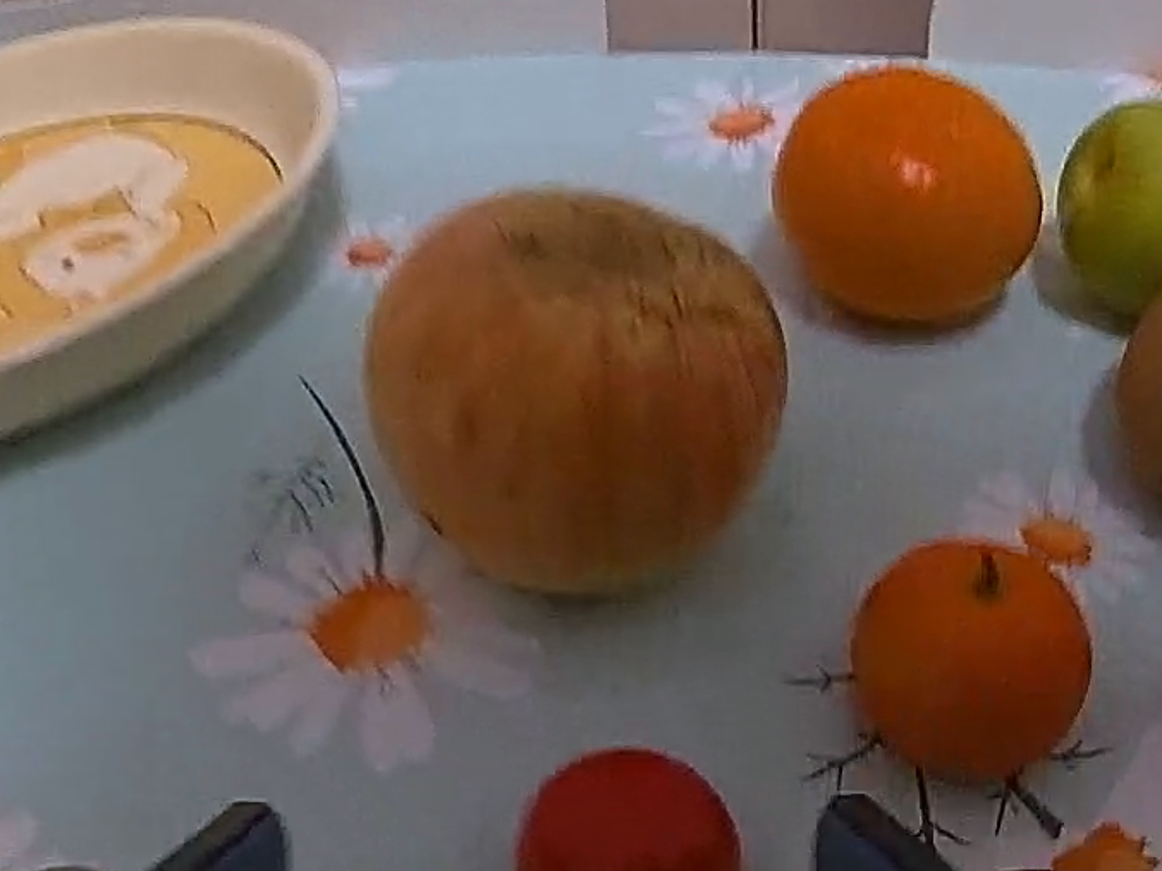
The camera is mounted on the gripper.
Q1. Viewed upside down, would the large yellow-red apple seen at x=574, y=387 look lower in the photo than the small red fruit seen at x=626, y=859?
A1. yes

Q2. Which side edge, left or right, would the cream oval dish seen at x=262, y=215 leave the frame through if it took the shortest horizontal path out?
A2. left

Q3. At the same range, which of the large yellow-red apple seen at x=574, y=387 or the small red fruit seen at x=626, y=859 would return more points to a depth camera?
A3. the large yellow-red apple

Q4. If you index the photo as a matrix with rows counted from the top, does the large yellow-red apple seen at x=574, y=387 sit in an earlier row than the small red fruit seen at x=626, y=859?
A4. yes

